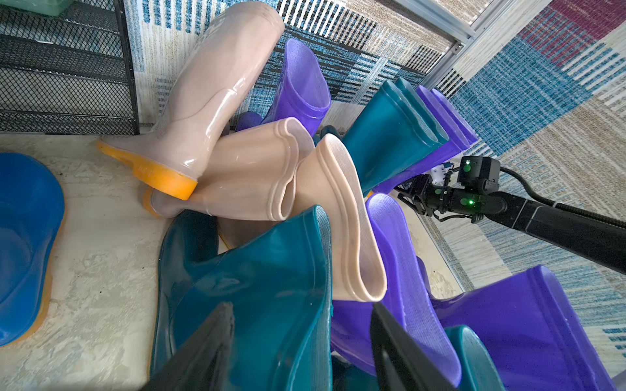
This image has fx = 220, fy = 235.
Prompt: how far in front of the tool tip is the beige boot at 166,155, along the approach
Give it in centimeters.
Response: 20.1 cm

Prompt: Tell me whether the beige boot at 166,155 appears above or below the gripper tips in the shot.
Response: above

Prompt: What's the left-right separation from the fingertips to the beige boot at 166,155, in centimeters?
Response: left: 17.0 cm

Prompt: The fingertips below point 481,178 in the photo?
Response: yes

